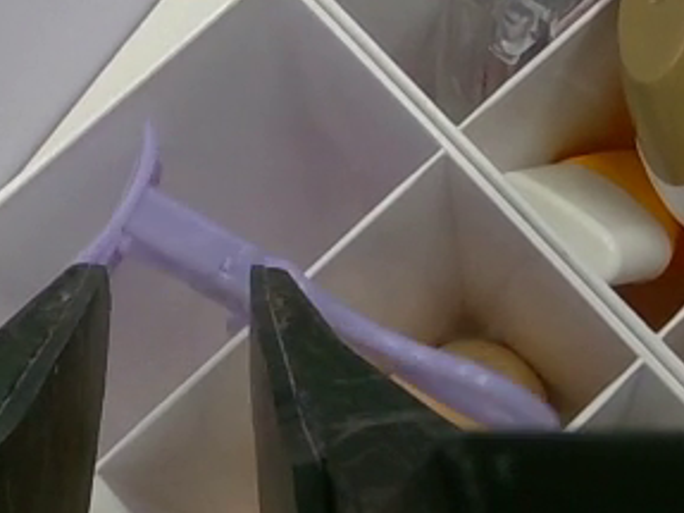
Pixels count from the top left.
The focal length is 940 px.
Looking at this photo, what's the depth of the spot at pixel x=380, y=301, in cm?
21.4 cm from the camera.
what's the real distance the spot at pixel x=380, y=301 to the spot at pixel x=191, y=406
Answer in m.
I'd say 0.051 m.
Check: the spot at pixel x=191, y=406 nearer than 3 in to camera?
No
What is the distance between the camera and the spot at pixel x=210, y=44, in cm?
Approximately 19.0 cm.
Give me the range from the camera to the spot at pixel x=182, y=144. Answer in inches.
Depth: 8.0 in.
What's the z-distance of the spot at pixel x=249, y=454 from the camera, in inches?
The depth is 8.5 in.
